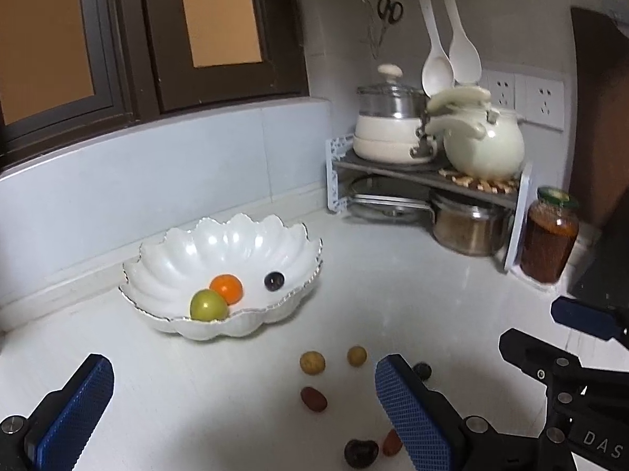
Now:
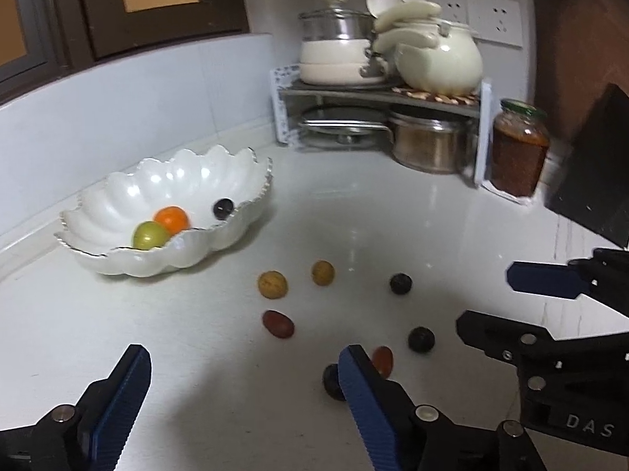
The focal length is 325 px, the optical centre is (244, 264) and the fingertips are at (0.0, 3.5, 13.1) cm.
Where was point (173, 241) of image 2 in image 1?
[232, 318]
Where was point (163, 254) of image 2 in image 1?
[221, 326]
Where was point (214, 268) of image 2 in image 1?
[262, 339]
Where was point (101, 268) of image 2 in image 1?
[159, 327]
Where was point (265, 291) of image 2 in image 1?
[306, 368]
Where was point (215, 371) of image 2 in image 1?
[256, 435]
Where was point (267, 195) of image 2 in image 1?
[316, 278]
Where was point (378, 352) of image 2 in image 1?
[390, 434]
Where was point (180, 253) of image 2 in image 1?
[236, 327]
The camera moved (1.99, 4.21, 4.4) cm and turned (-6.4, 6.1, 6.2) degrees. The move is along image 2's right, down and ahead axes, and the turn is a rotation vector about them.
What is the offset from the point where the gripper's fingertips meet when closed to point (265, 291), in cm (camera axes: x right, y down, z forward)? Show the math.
In image 1: (306, 368)
Lens distortion: too large to triangulate
Depth ≈ 29.2 cm
Right of the camera = (x - centre x) · depth / focal length = (265 - 244) · 29.2 / 325 = 1.9 cm
Down from the camera = (y - centre y) · depth / focal length = (291 - 264) · 29.2 / 325 = 2.4 cm
Offset = (right, down, depth) - fingertips = (1.9, 2.4, 29.2) - (0.0, 3.5, 13.1) = (1.9, -1.1, 16.1) cm
Between the fingers? no
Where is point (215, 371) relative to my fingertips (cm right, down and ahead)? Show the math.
In image 1: (256, 435)
Lens distortion: too large to triangulate
Depth ≈ 24.6 cm
Right of the camera ≈ -2.3 cm
Down from the camera ≈ 8.4 cm
Offset = (right, down, depth) - fingertips = (-2.3, 8.4, 24.6) - (0.0, 3.5, 13.1) = (-2.3, 4.9, 11.5) cm
Between the fingers? no
